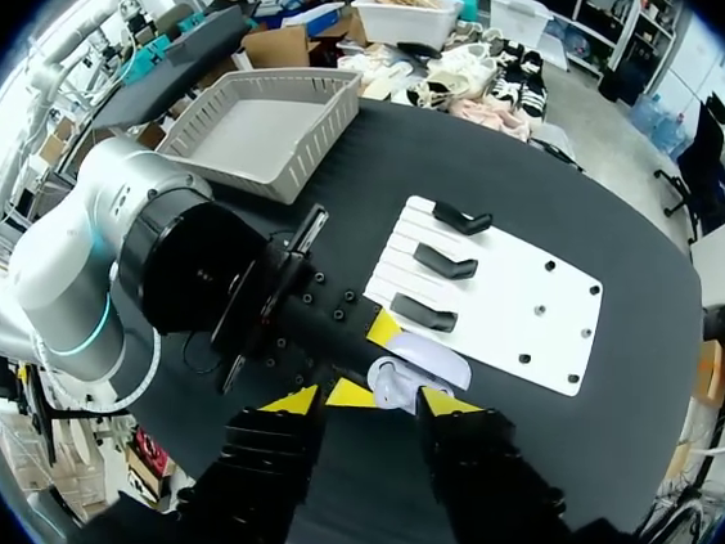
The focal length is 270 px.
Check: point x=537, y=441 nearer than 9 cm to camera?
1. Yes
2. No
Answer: 2.
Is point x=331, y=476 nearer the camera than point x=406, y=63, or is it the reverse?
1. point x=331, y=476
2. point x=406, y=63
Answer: 1.
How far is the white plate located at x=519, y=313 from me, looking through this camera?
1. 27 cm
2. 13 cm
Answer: 1.
